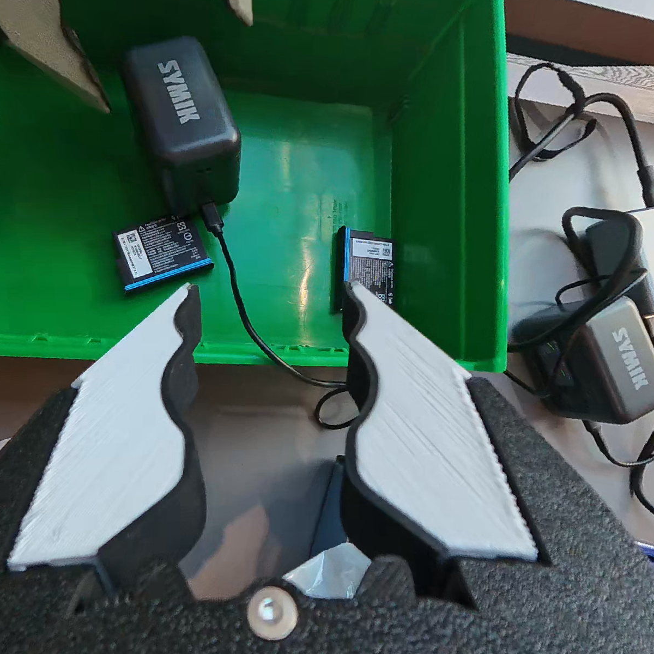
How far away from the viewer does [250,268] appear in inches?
11.37

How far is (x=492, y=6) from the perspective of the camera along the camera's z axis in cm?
24.0

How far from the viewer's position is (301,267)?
11.80 inches

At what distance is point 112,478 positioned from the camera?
68 millimetres

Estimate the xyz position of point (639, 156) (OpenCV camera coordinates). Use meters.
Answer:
(0.233, -0.130, 0.371)

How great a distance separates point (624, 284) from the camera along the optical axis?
262 millimetres

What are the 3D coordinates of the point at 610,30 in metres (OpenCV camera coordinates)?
(0.182, -0.195, 0.319)

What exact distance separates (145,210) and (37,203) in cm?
6.4

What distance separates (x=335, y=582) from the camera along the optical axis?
0.707 ft

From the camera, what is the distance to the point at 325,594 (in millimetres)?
213

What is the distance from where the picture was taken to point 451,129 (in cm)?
26.5

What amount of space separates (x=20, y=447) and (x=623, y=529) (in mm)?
99

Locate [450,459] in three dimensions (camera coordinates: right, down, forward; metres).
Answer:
(0.020, 0.023, 0.079)

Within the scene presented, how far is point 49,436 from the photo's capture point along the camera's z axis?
74 mm
